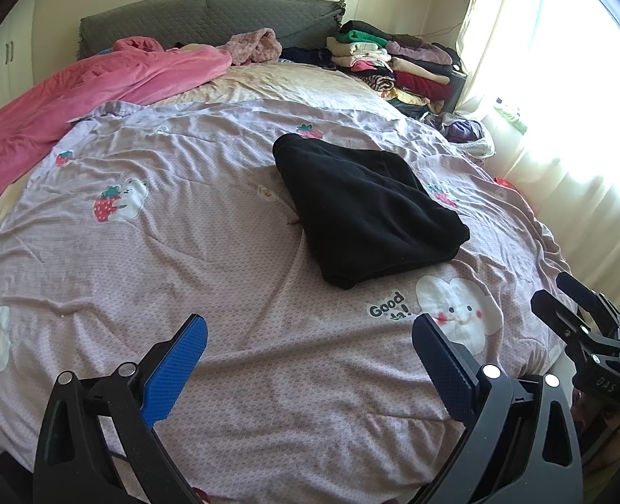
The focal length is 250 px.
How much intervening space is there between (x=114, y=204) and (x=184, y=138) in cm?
18.9

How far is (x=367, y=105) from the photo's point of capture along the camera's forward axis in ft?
2.751

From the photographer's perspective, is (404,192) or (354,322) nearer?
(354,322)

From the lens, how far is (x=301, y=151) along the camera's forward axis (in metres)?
0.316

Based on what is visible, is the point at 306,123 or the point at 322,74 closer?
the point at 306,123

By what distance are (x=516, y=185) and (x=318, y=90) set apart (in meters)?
1.423

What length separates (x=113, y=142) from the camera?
363 mm

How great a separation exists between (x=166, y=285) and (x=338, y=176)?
216 millimetres

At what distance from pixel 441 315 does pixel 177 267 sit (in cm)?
28.5

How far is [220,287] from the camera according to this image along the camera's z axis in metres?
0.229

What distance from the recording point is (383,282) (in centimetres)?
26.0

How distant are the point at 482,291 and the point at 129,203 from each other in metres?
0.481

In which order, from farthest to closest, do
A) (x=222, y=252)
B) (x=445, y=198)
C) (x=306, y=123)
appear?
(x=306, y=123) → (x=445, y=198) → (x=222, y=252)

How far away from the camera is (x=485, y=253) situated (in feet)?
1.056

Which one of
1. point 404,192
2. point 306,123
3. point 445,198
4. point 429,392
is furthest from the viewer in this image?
point 306,123

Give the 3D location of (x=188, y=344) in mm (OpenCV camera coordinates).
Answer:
(-49, 37, 88)

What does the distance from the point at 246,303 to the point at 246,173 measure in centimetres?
21.6

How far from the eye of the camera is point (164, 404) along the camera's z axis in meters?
0.064

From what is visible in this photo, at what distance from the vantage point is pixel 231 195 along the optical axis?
0.322 metres

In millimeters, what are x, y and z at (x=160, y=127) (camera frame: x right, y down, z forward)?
(-301, -250, 402)

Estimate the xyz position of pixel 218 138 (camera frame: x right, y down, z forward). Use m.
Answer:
(-0.167, -0.208, 0.408)

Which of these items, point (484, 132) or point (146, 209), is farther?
point (484, 132)

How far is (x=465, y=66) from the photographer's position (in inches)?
53.01
